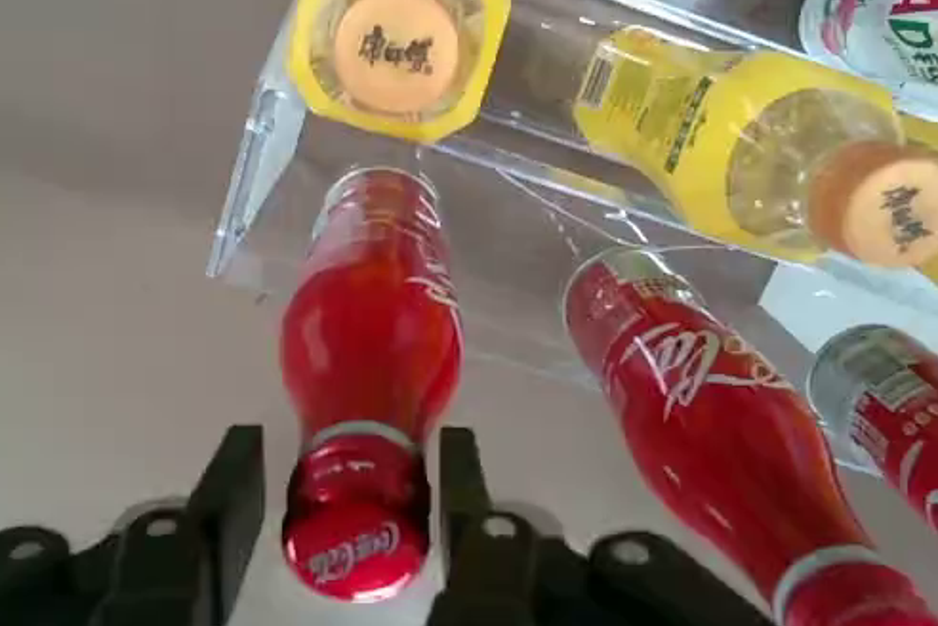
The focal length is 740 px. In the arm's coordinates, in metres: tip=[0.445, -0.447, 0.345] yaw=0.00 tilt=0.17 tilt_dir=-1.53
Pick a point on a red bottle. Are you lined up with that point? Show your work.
Red bottle: at (372, 310)
Spot straight below the gripper: (353, 464)
Error right in the picture ≈ 0.004 m
Error up in the picture ≈ 0.022 m
Picture right, in the arm's axes = (cos(yaw), sin(yaw)) = (cos(0.00), sin(0.00)) = (1.000, 0.000)
Picture up, in the arm's axes = (-sin(yaw), cos(yaw)) = (0.000, 1.000)
Move = error right × picture right + error up × picture up = 0.004 × (1.000, 0.000) + 0.022 × (0.000, 1.000) = (0.004, 0.022) m
Goal = tip + move = (0.445, -0.447) + (0.004, 0.022) = (0.449, -0.425) m
Length of the move = √(0.004² + 0.022²) = 0.022 m
Lined up (within 0.02 m)? 0.022 ≥ 0.02, so no
